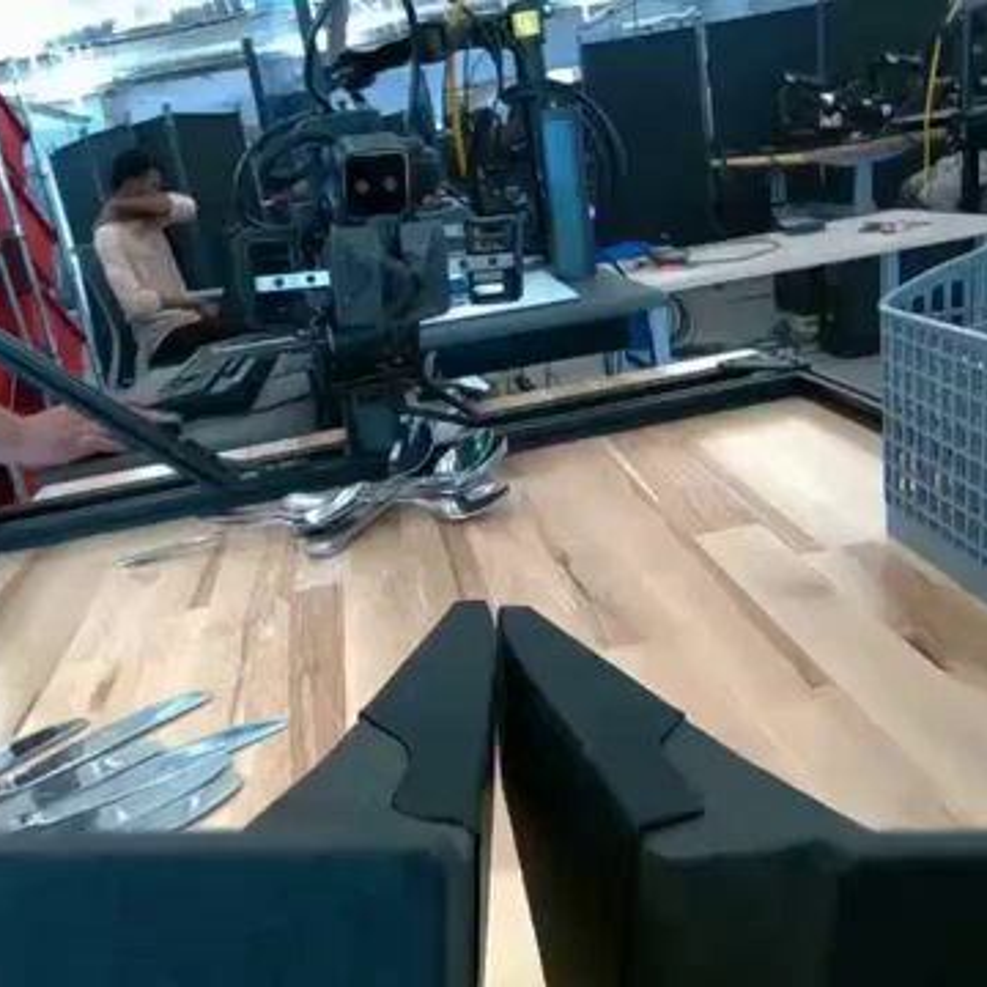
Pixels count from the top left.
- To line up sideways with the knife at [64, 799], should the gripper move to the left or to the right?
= left
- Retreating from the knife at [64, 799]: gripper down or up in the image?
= up
